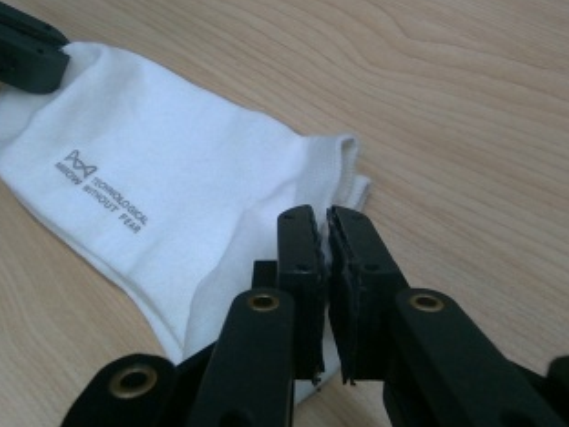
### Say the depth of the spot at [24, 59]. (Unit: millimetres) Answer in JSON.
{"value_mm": 170}

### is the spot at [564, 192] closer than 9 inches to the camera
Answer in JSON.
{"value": true}

